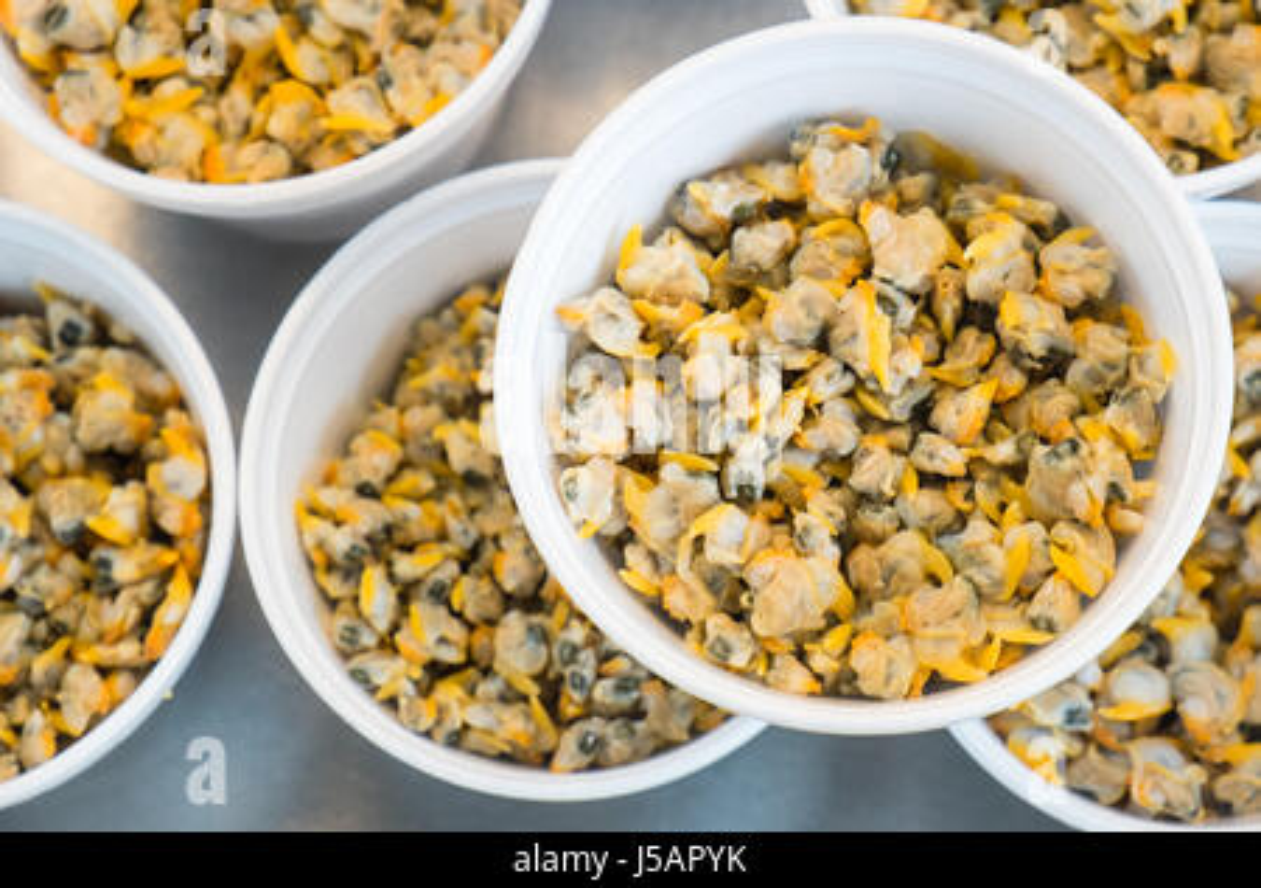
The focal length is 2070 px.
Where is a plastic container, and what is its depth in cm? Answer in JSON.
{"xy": [760, 124], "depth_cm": 35.1}
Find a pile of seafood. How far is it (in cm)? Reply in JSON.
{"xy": [858, 415], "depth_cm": 34.2}
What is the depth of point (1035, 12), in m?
0.382
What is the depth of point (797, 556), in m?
0.329
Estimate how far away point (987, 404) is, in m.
0.336
